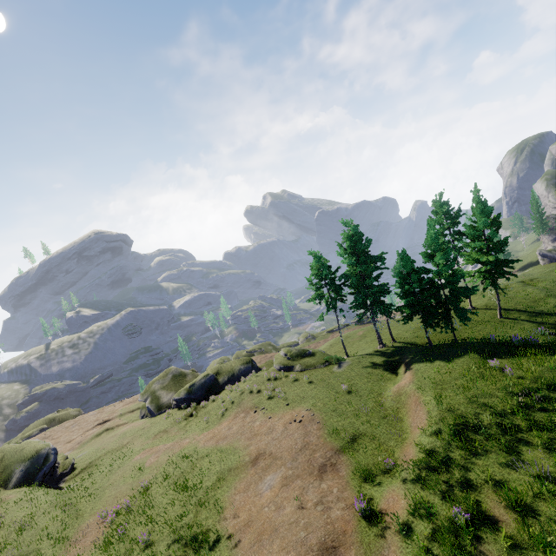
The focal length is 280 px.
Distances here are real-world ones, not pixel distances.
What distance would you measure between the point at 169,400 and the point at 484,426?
37444 millimetres

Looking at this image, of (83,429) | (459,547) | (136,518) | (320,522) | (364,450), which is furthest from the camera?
(83,429)

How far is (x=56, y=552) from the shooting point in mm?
17562

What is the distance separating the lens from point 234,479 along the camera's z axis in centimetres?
1850

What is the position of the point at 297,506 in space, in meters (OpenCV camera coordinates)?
(0.99, 11.64, 14.14)

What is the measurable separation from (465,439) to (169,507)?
715 inches

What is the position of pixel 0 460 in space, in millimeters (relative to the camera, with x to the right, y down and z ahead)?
(-31700, 20786, 31750)

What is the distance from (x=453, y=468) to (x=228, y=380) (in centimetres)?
2689

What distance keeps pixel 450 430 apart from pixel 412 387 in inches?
185

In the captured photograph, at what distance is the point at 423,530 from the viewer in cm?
1096

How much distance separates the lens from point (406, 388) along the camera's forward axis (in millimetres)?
19609

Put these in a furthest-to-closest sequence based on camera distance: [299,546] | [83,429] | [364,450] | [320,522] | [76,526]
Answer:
[83,429] → [76,526] → [364,450] → [320,522] → [299,546]

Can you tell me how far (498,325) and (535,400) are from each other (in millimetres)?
15232

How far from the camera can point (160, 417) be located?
121 ft

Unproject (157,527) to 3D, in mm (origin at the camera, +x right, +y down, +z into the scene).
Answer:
(-7196, 14937, 16625)

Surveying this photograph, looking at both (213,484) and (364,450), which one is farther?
(213,484)

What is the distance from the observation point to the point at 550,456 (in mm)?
11461

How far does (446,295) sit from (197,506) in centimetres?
2371

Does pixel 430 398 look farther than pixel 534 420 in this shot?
Yes

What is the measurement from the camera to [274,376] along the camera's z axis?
97.0 ft

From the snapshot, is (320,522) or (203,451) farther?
(203,451)

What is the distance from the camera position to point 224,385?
3503 centimetres

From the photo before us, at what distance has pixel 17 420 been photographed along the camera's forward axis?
75.6 m
